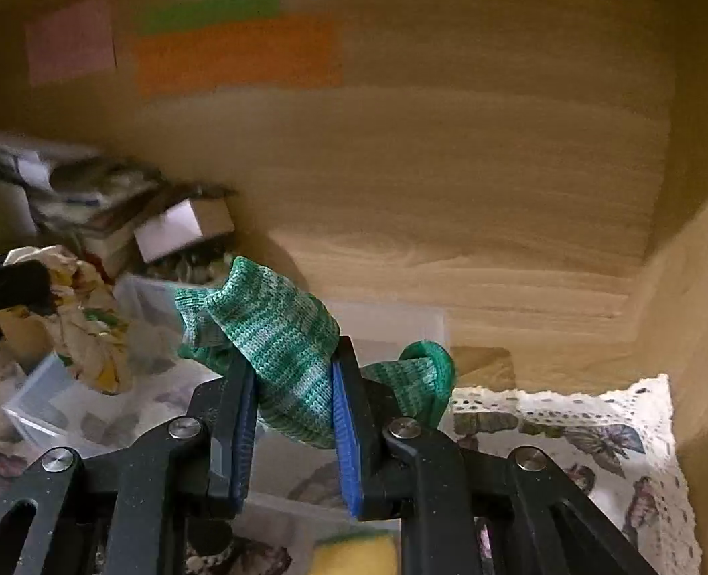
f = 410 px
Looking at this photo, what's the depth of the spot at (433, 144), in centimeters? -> 33.6 centimeters.
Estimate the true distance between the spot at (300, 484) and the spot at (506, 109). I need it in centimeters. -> Roughly 32.3 centimeters.
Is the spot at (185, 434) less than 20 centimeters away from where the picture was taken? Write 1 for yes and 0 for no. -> 1
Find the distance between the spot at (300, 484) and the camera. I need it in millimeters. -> 247 millimeters or so.
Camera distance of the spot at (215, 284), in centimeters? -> 35.0 centimeters, roughly.
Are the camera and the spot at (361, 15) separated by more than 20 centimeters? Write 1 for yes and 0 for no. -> 1
